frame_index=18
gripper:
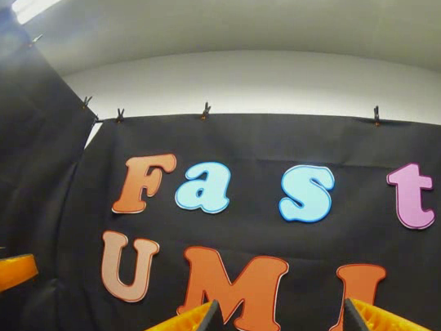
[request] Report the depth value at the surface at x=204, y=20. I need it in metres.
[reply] Around 2.192 m.
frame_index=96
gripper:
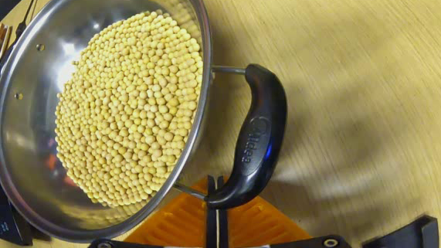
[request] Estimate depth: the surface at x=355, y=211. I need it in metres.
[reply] Around 0.128 m.
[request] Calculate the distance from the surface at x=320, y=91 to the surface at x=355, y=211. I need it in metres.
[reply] Around 0.091 m.
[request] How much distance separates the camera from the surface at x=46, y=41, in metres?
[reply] Around 0.211 m.
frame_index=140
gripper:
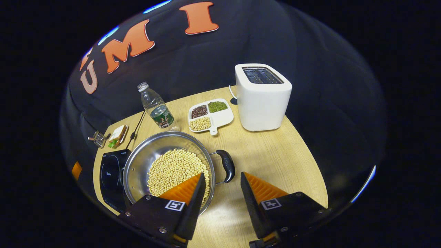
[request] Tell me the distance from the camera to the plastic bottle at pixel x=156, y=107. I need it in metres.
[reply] Around 0.242 m.
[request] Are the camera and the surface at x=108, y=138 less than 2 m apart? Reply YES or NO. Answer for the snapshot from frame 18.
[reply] YES.
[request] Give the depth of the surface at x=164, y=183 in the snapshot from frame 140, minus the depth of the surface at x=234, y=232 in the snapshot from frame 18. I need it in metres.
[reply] -0.568 m.
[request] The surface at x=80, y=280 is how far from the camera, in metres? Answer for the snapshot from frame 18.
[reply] Around 0.811 m.
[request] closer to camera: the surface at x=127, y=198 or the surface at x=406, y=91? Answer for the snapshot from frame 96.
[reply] The surface at x=406, y=91.
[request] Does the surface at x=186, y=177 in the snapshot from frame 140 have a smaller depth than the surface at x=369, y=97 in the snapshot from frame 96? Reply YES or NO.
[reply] NO.
